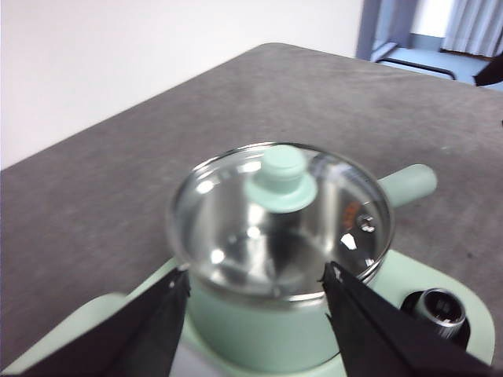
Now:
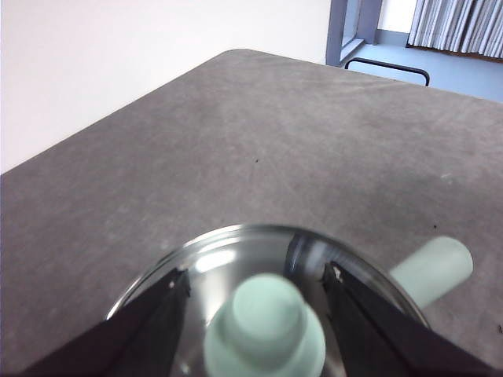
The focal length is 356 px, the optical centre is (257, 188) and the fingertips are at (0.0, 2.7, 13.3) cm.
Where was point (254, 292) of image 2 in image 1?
[278, 150]
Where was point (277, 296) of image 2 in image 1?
[292, 152]
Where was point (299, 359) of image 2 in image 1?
[301, 191]
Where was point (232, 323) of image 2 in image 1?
[264, 163]
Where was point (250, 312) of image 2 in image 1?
[276, 157]
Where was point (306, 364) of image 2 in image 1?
[305, 194]
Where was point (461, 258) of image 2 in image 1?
[427, 176]
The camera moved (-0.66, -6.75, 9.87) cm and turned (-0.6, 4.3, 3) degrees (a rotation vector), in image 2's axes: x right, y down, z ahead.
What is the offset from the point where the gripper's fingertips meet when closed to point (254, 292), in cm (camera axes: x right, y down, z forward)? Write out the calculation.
In image 1: (278, 150)
Lens distortion: small
With the camera's turn undone = (278, 150) rotated by (0.6, -4.3, -3) degrees = (249, 146)
Shift in y = 146 − 292 = -146 px
Pixels from centre = 146 − 188 = -42 px
Depth = (focal length × move down − pixels from centre × move ahead) ÷ shift = (356 × (-6.75) − (-42) × 9.87) ÷ (-146) = (-2403 − (-414.54)) ÷ (-146) = -1988.46 ÷ (-146) = 13.6 cm
Right of the camera = (x − centre x) × depth ÷ focal length = (254 − 257) × 13.6 ÷ 356 = -0.1 cm
Down from the camera = (y − centre y) × depth ÷ focal length = (292 − 188) × 13.6 ÷ 356 = 4.0 cm
From the fingertips = (right, down, depth) − fingertips = (-0.1, 4.0, 13.6) − (0.0, 2.7, 13.3) = (-0.1, 1.3, 0.3) cm
Between the fingers? maybe
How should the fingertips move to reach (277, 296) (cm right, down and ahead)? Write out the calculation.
In image 1: (292, 152)
Lens distortion: small
With the camera's turn undone = (292, 152) rotated by (0.6, -4.3, -3) degrees = (263, 147)
Shift in y = 147 − 296 = -149 px
Pixels from centre = 147 − 188 = -41 px
Depth = (focal length × move down − pixels from centre × move ahead) ÷ shift = (356 × (-6.75) − (-41) × 9.87) ÷ (-149) = (-2403 − (-404.67)) ÷ (-149) = -1998.33 ÷ (-149) = 13.4 cm
Right of the camera = (x − centre x) × depth ÷ focal length = (277 − 257) × 13.4 ÷ 356 = 0.8 cm
Down from the camera = (y − centre y) × depth ÷ focal length = (296 − 188) × 13.4 ÷ 356 = 4.1 cm
From the fingertips = (right, down, depth) − fingertips = (0.8, 4.1, 13.4) − (0.0, 2.7, 13.3) = (0.8, 1.4, 0.1) cm
Between the fingers? maybe
